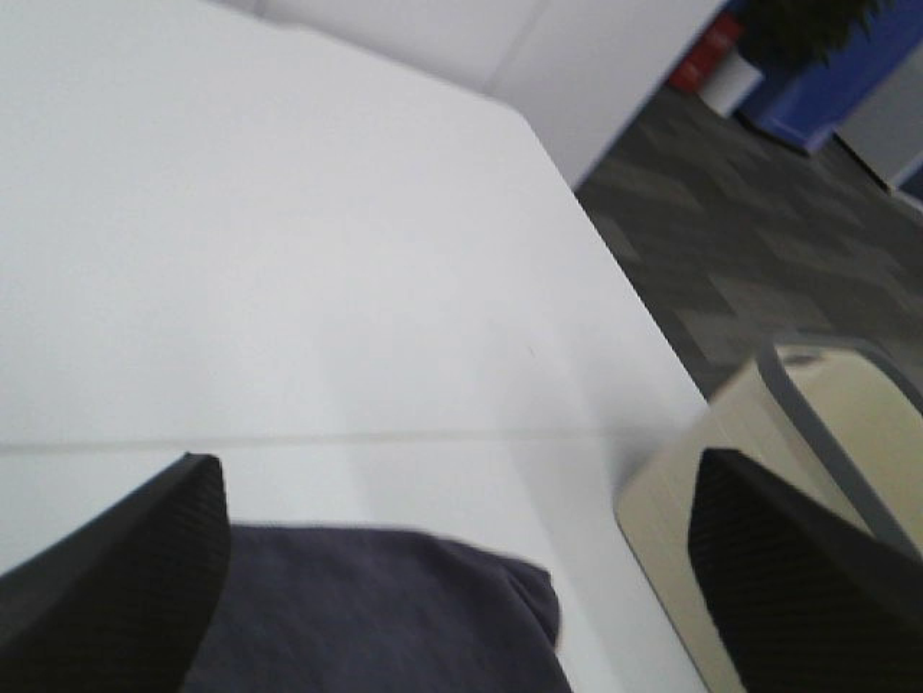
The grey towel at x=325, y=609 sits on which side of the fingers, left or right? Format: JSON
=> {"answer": "left"}
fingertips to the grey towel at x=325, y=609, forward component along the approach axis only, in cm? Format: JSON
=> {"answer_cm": 25.1}
